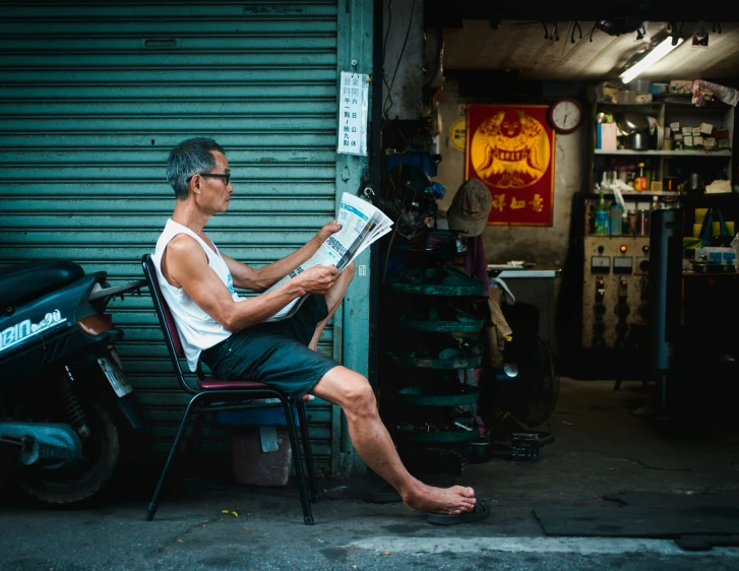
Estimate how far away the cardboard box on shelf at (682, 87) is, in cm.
978.1
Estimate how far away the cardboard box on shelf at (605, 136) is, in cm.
970.3
